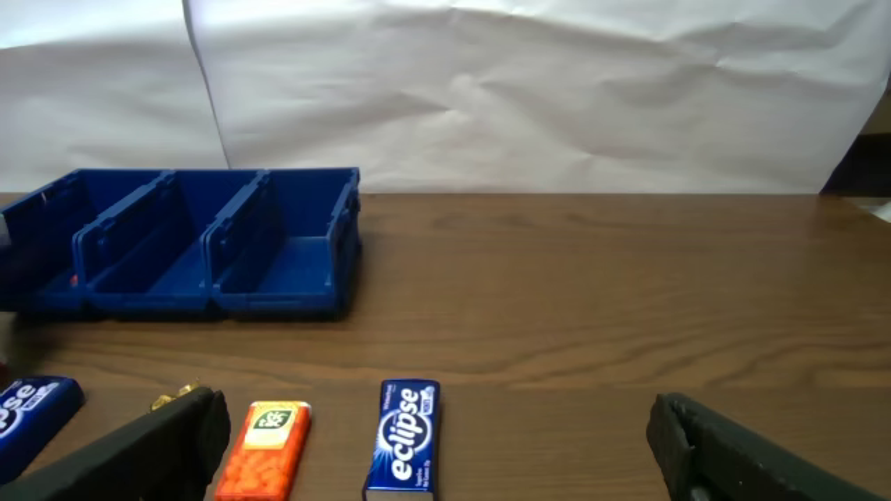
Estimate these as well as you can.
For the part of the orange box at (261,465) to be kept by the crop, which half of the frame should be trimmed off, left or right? right
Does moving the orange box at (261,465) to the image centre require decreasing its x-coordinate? no
